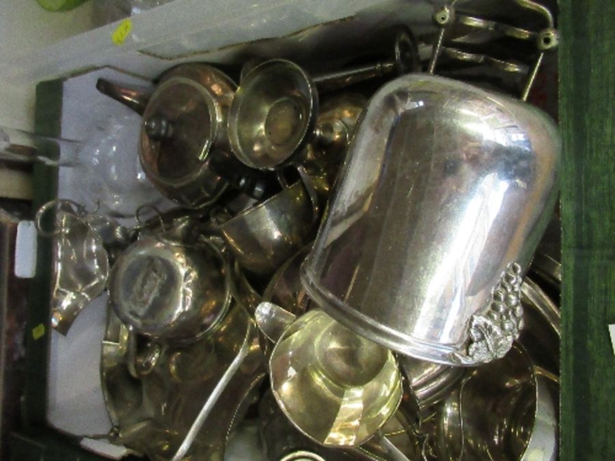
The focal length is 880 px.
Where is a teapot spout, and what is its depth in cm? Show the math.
Position in the image: (124, 95)
Opposite edges: (96, 82), (146, 105)
Apparent span = √((146 − 96)² + (105 − 82)²) = 55 px
Actual span ≈ 5.4 cm
Distance from the camera = focal length × actual span ÷ apparent span = 880 × 5.4 ÷ 55 = 86.4 cm
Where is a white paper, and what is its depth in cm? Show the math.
Position in the image: (25, 250)
Opposite edges: (24, 278), (26, 220)
Apparent span = √((26 − 24)² + (278 − 220)²) = 58 px
Actual span ≈ 5.8 cm
Distance from the camera = focal length × actual span ÷ apparent span = 880 × 5.8 ÷ 58 = 88.0 cm
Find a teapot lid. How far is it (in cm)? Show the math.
Position in the image: (178, 130)
Opposite edges: (167, 183), (188, 79)
Apparent span = √((188 − 167)² + (183 − 79)²) = 106 px
Actual span ≈ 9.7 cm
Distance from the camera = focal length × actual span ÷ apparent span = 880 × 9.7 ÷ 106 = 80.5 cm
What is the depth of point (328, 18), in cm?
71.4
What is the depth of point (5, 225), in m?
0.88
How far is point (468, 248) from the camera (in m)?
0.59
